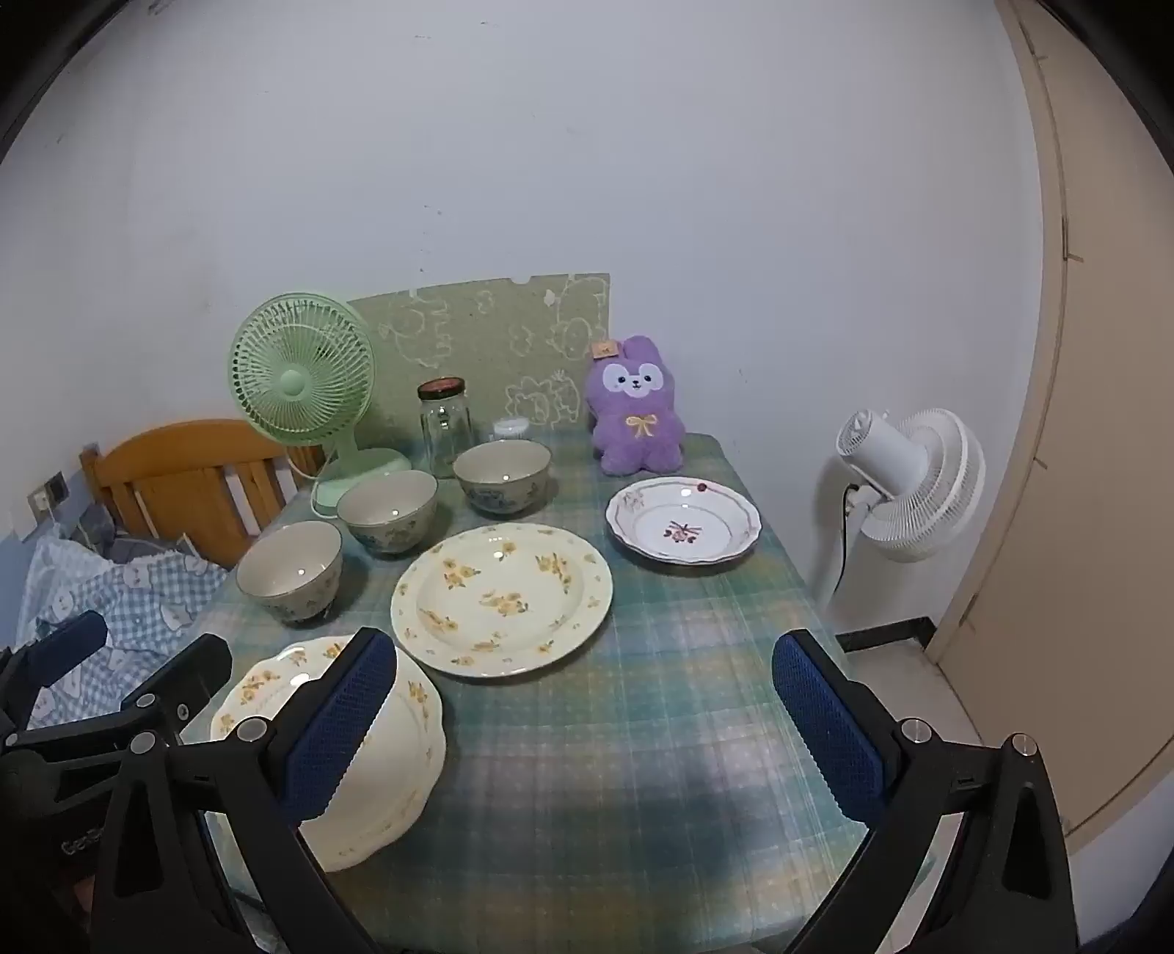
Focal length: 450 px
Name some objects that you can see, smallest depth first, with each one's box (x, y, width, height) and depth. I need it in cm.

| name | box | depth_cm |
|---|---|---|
| white floral plate | [210, 636, 236, 236] | 24.8 |
| ceramic bowl | [236, 520, 106, 102] | 41.7 |
| yellow floral plate | [391, 523, 222, 155] | 42.6 |
| green fan | [229, 293, 180, 216] | 45.8 |
| ceramic bowl | [337, 470, 100, 84] | 52.3 |
| white floral plate | [605, 477, 157, 88] | 53.2 |
| ceramic bowl | [453, 440, 98, 75] | 58.2 |
| white fan | [836, 409, 149, 156] | 59.3 |
| glass jar | [418, 376, 55, 102] | 61.1 |
| purple plush toy | [585, 336, 100, 140] | 63.2 |
| green patterned board | [351, 273, 259, 171] | 70.4 |

